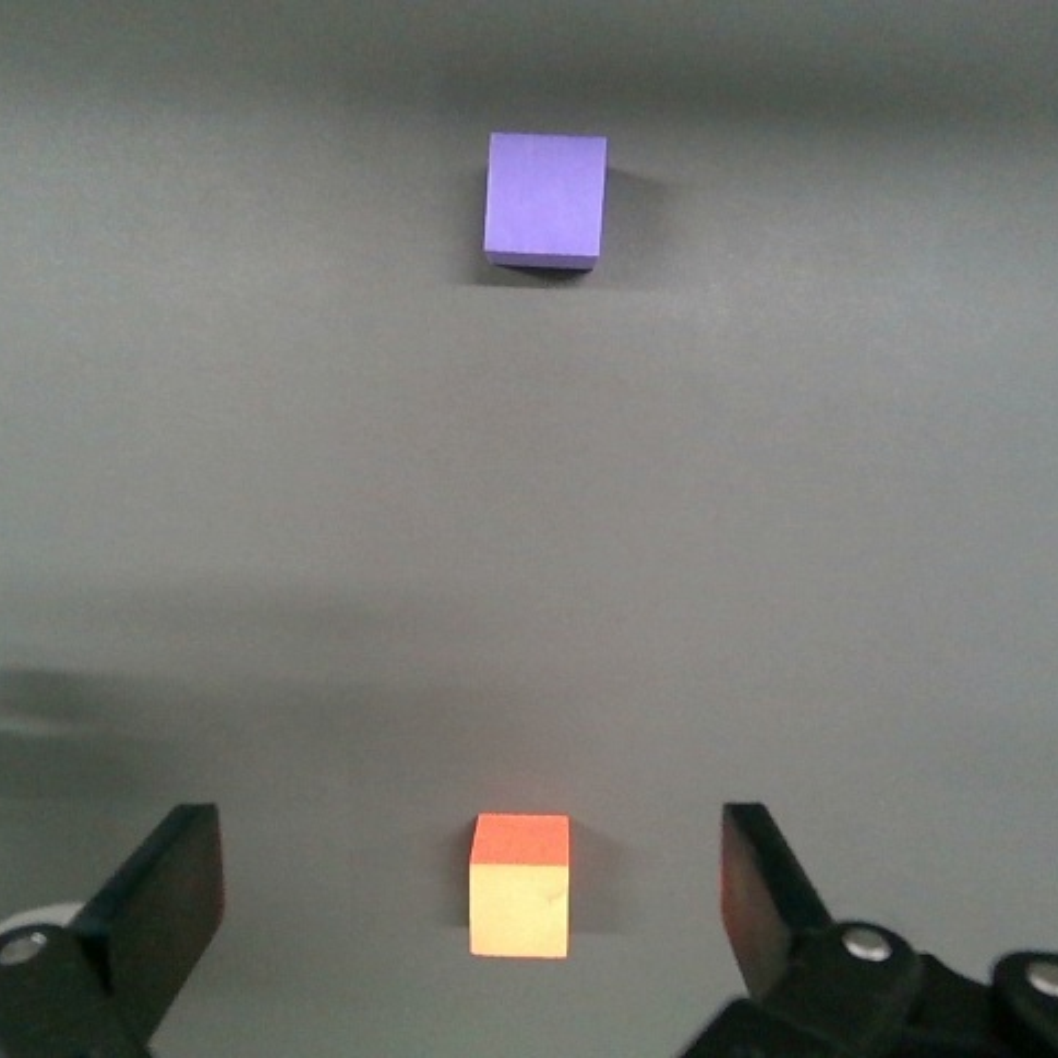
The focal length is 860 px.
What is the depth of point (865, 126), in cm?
48.5
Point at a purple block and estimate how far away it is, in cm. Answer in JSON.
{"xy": [545, 177], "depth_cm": 44.3}
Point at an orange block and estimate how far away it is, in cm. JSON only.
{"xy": [521, 849], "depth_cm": 53.0}
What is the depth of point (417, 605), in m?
0.548
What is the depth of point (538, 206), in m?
0.446
